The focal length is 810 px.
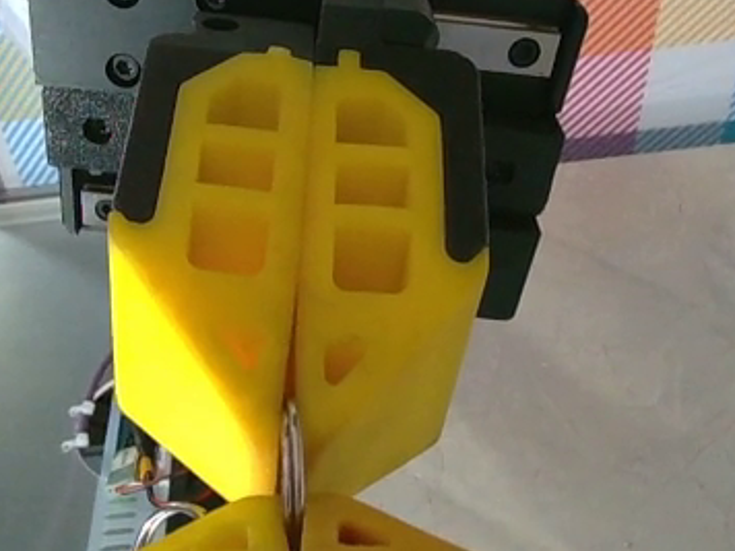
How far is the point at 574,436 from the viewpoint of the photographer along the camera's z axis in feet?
1.75

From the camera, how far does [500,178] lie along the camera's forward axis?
162 mm

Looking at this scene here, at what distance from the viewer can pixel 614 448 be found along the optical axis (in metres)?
0.52

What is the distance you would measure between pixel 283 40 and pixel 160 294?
2.21 inches

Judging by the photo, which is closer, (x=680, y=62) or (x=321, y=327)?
(x=321, y=327)

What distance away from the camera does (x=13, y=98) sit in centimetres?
70.9

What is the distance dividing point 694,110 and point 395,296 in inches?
31.27

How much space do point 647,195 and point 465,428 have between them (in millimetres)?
302

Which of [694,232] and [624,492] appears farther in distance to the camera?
[694,232]

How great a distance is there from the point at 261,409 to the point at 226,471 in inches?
0.48

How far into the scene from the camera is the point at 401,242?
0.11 metres

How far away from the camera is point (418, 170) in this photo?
0.375ft

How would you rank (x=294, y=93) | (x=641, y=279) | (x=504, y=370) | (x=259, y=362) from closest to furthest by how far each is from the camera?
(x=259, y=362)
(x=294, y=93)
(x=504, y=370)
(x=641, y=279)

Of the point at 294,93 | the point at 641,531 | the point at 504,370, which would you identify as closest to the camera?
the point at 294,93

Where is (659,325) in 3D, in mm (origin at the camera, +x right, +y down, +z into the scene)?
(206, 35, 602)

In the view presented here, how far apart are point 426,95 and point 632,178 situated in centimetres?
65.7

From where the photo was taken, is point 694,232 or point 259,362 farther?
point 694,232

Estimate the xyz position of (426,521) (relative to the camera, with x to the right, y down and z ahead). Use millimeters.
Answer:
(34, 144, 489)

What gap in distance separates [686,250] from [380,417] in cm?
61.6

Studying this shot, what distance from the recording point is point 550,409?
54.8 cm

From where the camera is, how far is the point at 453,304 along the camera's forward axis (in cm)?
10.4

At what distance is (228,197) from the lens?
106 mm

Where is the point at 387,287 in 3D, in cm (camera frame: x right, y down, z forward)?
(0.2, 0.2, 11.0)
